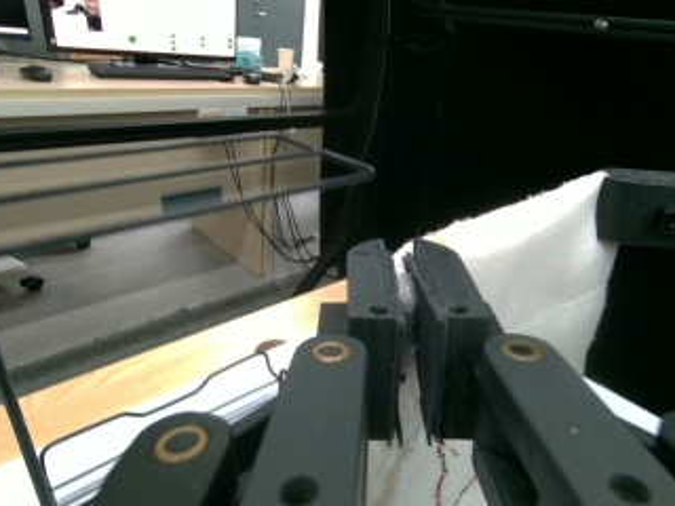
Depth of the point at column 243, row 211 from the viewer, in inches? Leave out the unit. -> 71.5
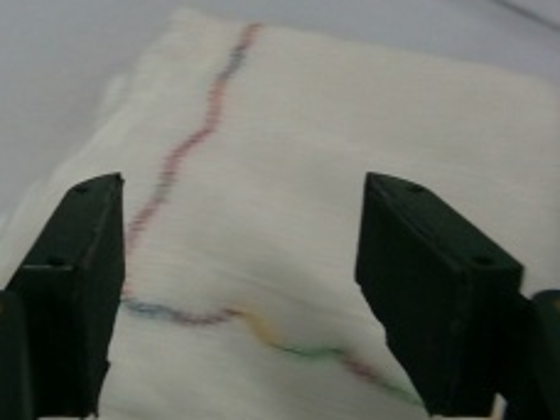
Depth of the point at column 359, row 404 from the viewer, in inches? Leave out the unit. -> 5.3
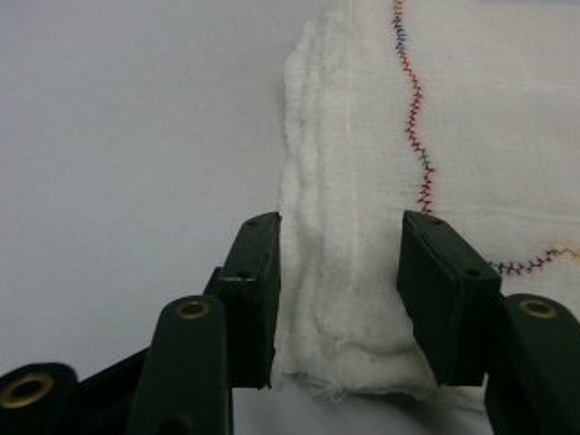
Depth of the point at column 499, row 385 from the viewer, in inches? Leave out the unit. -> 2.5
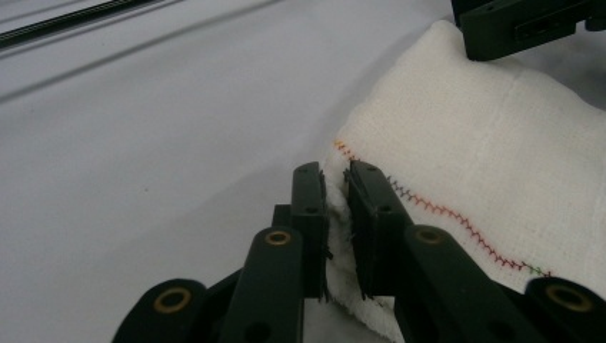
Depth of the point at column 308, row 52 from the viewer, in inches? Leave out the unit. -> 5.9
